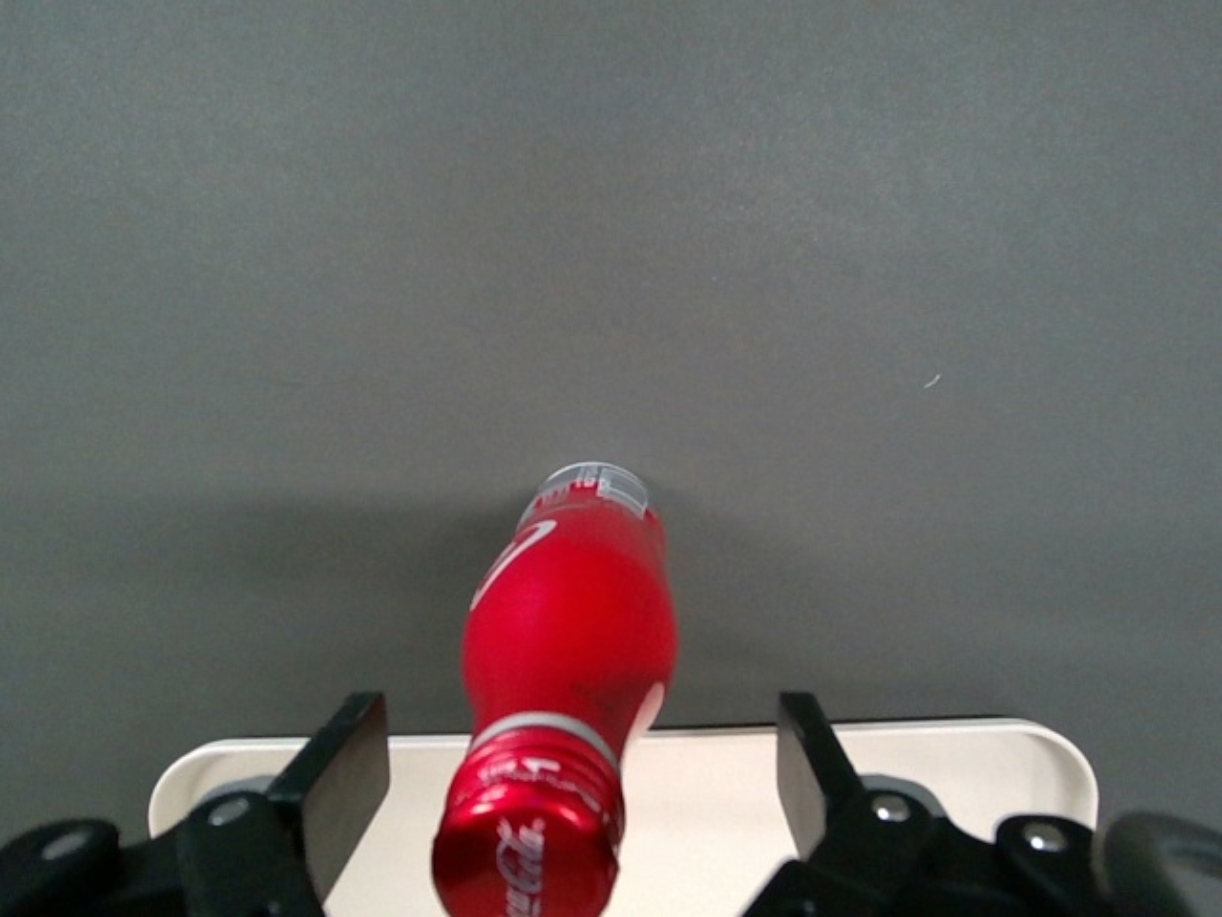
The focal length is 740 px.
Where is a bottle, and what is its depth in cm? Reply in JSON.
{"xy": [569, 644], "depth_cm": 13.4}
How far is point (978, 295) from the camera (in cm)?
26.7
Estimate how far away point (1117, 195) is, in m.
0.262
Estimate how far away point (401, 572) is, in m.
0.282
